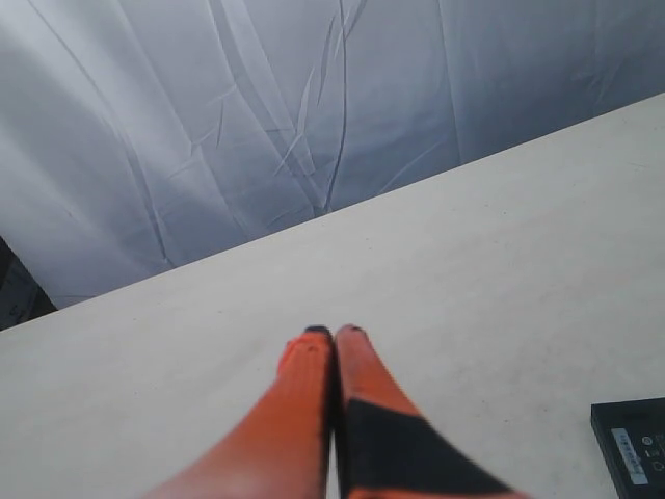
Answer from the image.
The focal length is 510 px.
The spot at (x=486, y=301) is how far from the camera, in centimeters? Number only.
52.2
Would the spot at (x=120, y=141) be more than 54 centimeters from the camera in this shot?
Yep.
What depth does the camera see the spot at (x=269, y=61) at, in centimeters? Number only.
72.7
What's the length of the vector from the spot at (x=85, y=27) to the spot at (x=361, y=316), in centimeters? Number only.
49.5
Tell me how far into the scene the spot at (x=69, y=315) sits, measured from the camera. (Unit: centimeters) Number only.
67.3
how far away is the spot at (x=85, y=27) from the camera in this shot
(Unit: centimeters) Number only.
64.8
